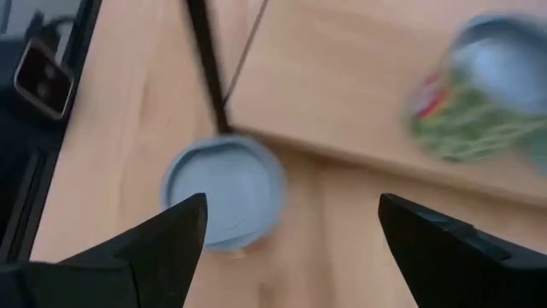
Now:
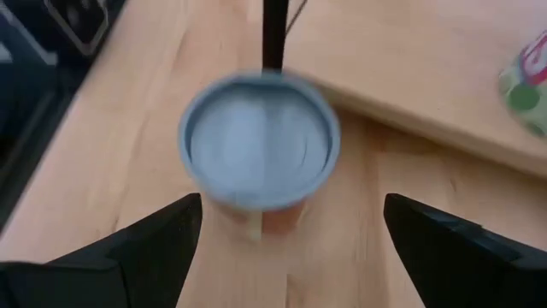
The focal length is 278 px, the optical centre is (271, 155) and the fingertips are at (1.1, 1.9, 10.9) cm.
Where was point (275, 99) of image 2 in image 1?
[231, 155]
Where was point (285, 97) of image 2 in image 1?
[238, 152]
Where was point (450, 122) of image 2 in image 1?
[368, 153]
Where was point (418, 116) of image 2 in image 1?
[342, 152]
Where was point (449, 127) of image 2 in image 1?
[366, 158]
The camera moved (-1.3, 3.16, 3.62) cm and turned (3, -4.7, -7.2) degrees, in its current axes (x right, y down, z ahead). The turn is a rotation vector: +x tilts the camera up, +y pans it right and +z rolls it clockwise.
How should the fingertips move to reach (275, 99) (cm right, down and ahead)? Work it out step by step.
In image 1: (231, 155)
Lens distortion: small
Without the rotation = (231, 155) rotated by (-3, 4.7, 7.2) degrees = (253, 166)
Disparity in y = 166 - 99 = 67 px
Pixels from centre = 166 - 155 = 11 px
Depth = (focal length * move down - pixels from centre * move ahead) / disparity = (278 * 3.16 - 11 * 3.62) / 67 = (878.48 - 39.82) / 67 = 838.66 / 67 = 12.5 cm
Right of the camera = (x - centre x) * depth / focal length = (275 - 271) * 12.5 / 278 = 0.2 cm
Down from the camera = (y - centre y) * depth / focal length = (99 - 155) * 12.5 / 278 = -2.5 cm
From the fingertips = (right, down, depth) - fingertips = (0.2, -2.5, 12.5) - (1.1, 1.9, 10.9) = (-0.9, -4.4, 1.6) cm
Between the fingers? no
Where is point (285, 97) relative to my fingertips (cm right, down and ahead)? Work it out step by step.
In image 1: (238, 152)
Lens distortion: small
Without the rotation = (238, 152) rotated by (-3, 4.7, 7.2) degrees = (261, 164)
Disparity in y = 164 - 97 = 67 px
Pixels from centre = 164 - 155 = 9 px
Depth = (focal length * move down - pixels from centre * move ahead) / disparity = (278 * 3.16 - 9 * 3.62) / 67 = (878.48 - 32.58) / 67 = 845.9 / 67 = 12.6 cm
Right of the camera = (x - centre x) * depth / focal length = (285 - 271) * 12.6 / 278 = 0.6 cm
Down from the camera = (y - centre y) * depth / focal length = (97 - 155) * 12.6 / 278 = -2.6 cm
From the fingertips = (right, down, depth) - fingertips = (0.6, -2.6, 12.6) - (1.1, 1.9, 10.9) = (-0.5, -4.5, 1.7) cm
Between the fingers? no
